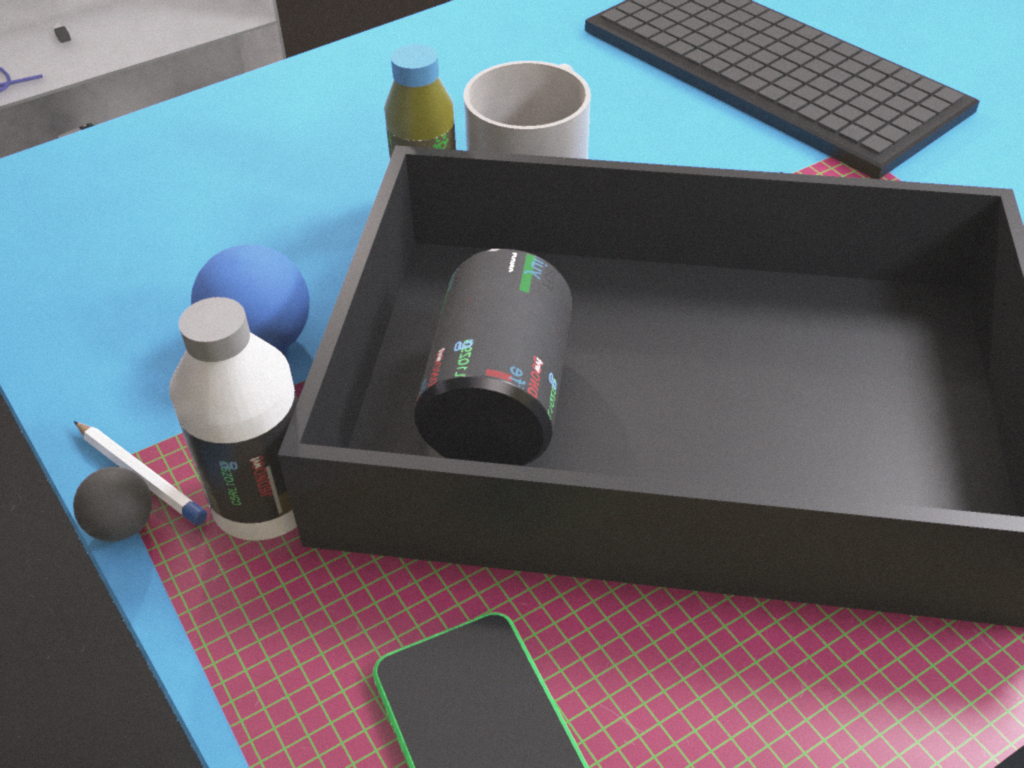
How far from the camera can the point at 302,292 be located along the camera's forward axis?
0.638 meters

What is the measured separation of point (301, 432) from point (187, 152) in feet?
1.270

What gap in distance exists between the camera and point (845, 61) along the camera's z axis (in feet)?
2.854

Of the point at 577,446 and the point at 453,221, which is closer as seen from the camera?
the point at 577,446

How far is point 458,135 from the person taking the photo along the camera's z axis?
830mm

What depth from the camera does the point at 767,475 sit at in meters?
0.590

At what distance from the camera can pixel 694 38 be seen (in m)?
0.893

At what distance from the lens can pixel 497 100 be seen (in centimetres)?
75.5

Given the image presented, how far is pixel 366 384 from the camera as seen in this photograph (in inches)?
25.09

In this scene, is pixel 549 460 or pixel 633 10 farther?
pixel 633 10

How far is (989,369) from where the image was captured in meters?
0.635

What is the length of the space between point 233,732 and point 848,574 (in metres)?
0.298

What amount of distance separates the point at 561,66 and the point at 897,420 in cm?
32.6

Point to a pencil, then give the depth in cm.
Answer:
(145, 473), 59.0 cm

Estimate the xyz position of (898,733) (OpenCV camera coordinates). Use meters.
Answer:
(0.176, 0.159, 0.490)

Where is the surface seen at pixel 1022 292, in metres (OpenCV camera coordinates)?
(0.281, -0.050, 0.592)

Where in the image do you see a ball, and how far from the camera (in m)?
[112, 504], 0.544 m

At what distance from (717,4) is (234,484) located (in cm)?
63.9

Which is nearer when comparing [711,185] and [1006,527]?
[1006,527]
